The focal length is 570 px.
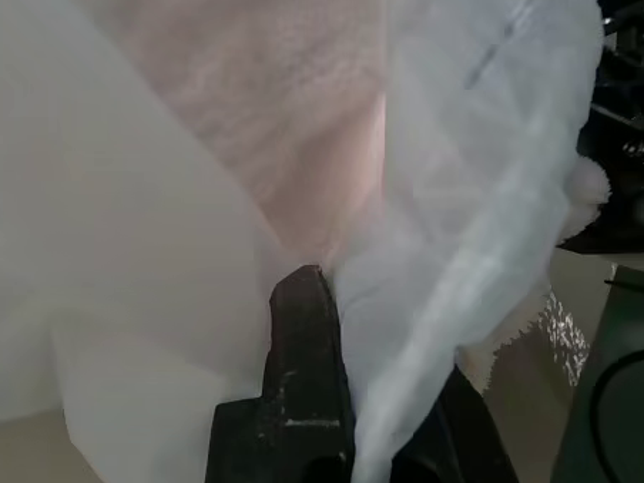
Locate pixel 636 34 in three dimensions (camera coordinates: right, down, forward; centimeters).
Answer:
(7.5, -5.0, 14.1)

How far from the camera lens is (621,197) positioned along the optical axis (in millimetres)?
149

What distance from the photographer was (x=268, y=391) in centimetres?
6.4

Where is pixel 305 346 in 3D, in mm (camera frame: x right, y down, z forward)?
(-2, 13, 69)

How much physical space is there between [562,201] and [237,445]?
5.5 cm

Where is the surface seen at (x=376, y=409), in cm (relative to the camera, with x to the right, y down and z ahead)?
(0.6, 1.8, 6.1)

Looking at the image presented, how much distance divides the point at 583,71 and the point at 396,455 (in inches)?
2.40

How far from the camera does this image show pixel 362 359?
2.62 inches

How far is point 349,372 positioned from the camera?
6.6cm

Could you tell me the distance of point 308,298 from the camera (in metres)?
0.077

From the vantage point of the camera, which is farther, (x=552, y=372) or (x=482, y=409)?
(x=552, y=372)

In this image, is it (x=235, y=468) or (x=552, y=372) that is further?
(x=552, y=372)

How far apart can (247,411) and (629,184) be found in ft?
0.415

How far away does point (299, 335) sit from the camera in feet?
0.232

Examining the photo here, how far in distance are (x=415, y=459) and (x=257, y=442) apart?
0.017 meters

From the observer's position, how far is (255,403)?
63 millimetres

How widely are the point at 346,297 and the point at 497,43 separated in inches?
1.65

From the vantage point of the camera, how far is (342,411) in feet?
0.201

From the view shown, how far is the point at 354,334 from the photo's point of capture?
6.9cm

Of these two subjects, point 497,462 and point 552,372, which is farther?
point 552,372
